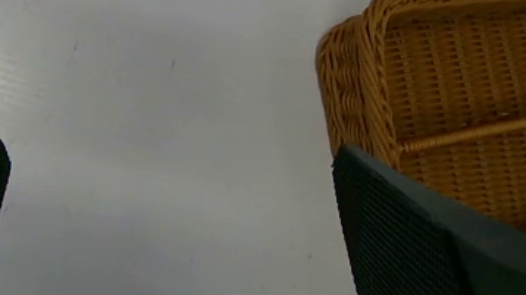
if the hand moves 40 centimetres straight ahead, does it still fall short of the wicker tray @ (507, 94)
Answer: no
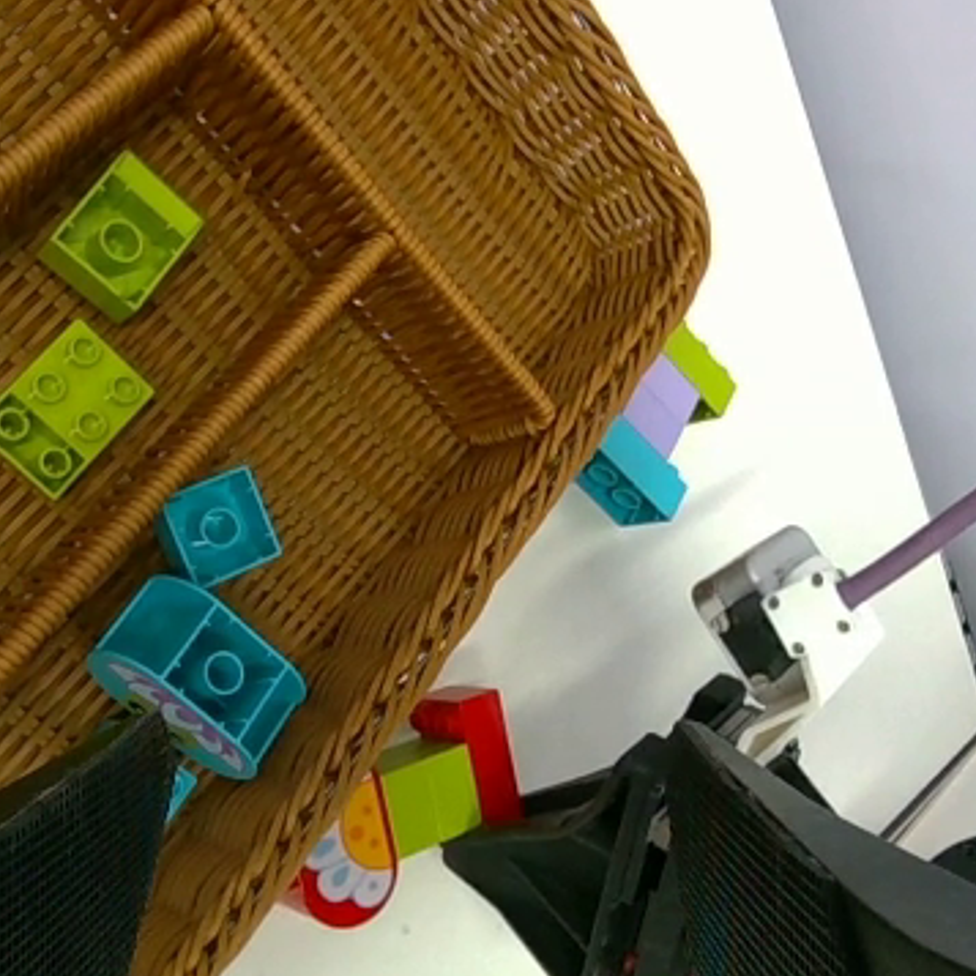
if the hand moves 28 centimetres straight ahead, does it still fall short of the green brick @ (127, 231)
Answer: no
